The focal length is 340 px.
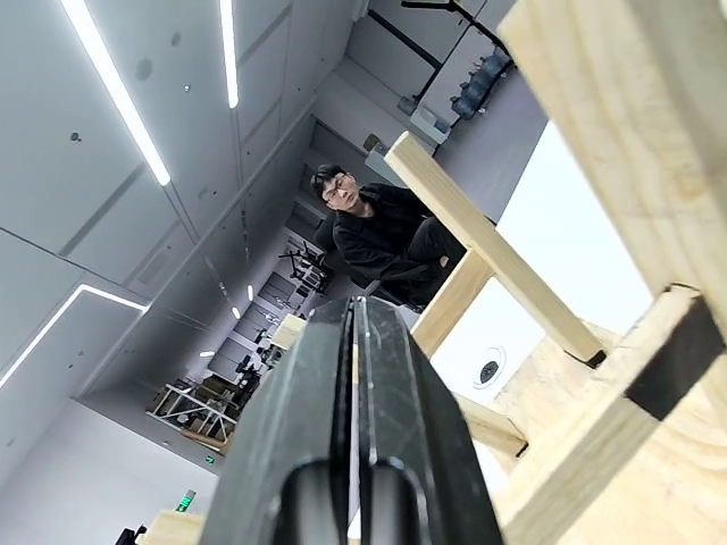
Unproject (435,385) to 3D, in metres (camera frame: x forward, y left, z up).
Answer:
(0.064, -0.013, -0.018)

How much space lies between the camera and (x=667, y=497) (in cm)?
17.3

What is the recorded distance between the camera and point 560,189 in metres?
0.500

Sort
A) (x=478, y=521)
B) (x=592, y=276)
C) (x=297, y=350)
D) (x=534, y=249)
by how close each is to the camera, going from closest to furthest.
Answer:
(x=478, y=521) < (x=297, y=350) < (x=592, y=276) < (x=534, y=249)

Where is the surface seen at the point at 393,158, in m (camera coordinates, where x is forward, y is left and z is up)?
(0.195, -0.017, 0.075)

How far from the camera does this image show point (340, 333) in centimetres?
7.2

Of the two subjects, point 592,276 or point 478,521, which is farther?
point 592,276

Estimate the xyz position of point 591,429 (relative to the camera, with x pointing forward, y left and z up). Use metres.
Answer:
(0.102, -0.067, -0.041)

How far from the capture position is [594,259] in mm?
358

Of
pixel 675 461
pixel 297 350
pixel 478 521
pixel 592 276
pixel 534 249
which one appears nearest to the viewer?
pixel 478 521

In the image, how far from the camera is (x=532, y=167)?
0.626 meters

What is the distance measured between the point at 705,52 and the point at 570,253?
14.22 inches

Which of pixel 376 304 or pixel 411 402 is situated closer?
pixel 411 402

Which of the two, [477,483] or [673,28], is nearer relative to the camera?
[477,483]

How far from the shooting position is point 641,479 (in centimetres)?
18.9

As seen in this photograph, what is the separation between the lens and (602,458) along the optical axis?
105 mm

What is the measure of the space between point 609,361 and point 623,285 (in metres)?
0.257

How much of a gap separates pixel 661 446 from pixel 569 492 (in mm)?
135

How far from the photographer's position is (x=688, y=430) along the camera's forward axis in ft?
0.600

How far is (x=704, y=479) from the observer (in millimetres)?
165

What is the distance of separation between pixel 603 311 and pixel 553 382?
0.253 feet
